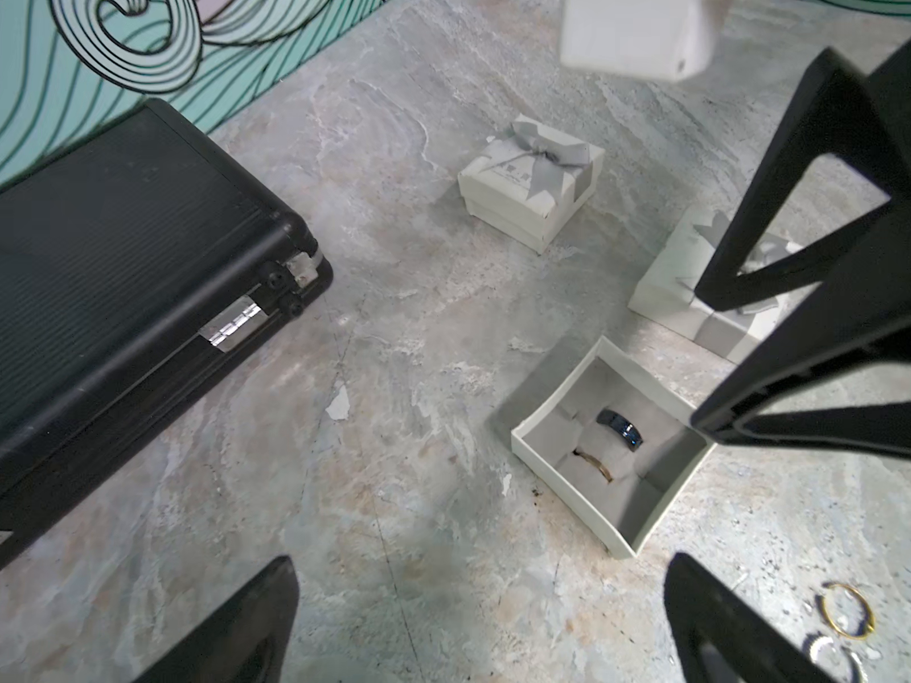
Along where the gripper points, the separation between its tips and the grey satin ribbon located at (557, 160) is 8.9 inches.
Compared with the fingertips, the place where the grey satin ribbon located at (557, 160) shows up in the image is higher.
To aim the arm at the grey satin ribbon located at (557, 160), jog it 2.1 inches right and 3.0 inches up.
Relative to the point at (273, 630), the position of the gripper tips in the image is higher.
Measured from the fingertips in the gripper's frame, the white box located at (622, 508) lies 2.6 inches right, 2.3 inches down and 2.7 inches forward.
